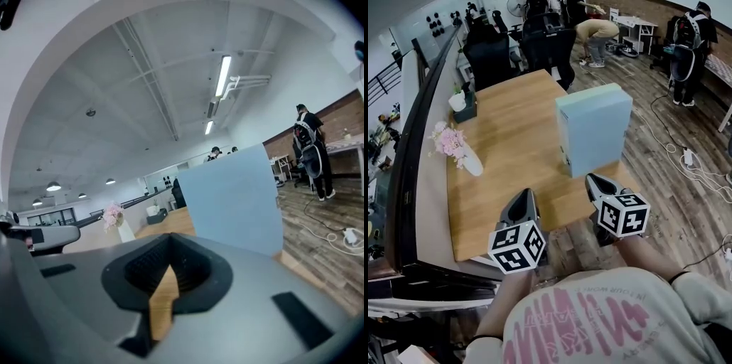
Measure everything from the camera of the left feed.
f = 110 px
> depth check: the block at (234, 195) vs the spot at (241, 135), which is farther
The spot at (241, 135).
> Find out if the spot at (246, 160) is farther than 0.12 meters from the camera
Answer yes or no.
Yes.
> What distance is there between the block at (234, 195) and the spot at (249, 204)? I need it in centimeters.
Approximately 4.5 centimeters.
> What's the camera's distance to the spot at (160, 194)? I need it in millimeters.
Approximately 1923 millimeters.
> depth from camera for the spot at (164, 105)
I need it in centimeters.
Approximately 292.6 centimeters.
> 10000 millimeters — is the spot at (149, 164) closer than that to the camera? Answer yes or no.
Yes.
